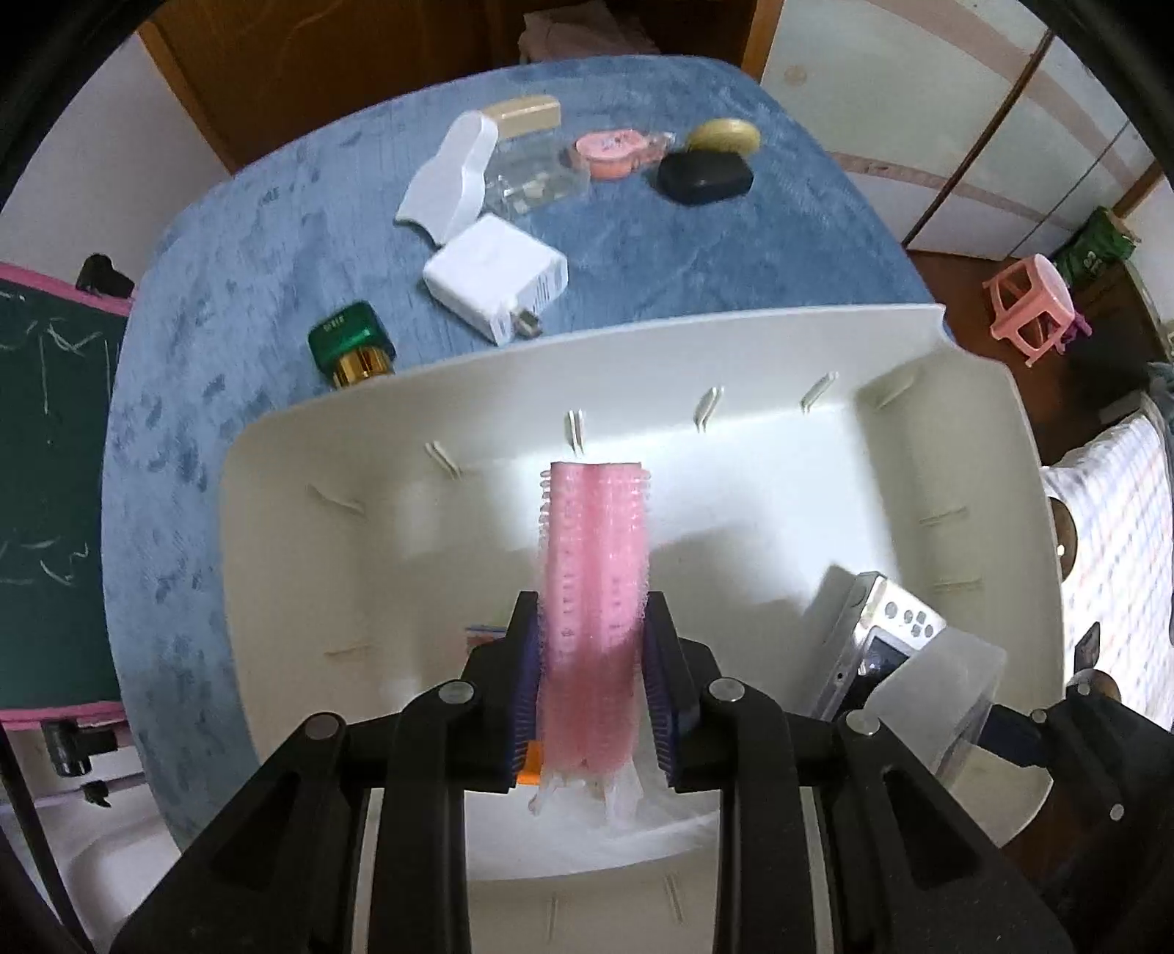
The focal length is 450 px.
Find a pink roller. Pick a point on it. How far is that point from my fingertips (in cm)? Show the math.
Where the fingertips would meet: at (588, 608), depth: about 13.1 cm
Pink roller: at (593, 511), depth: about 10.7 cm
Ahead = object depth - fingertip depth = 10.7 - 13.1 = -2.4 cm
Right of the fingertips: about 0.1 cm
Down from the fingertips: about -3.0 cm
Straight-line distance = sqrt(ahead^2 + right^2 + down^2) = sqrt((-2.4)^2 + 0.1^2 + (-3.0)^2) = 3.8 cm
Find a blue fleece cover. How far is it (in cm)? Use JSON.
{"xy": [295, 240], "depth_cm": 24.2}
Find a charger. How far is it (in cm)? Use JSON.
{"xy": [495, 273], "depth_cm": 19.7}
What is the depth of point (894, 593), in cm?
16.8
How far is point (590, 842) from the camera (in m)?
0.168
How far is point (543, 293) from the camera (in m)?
0.213
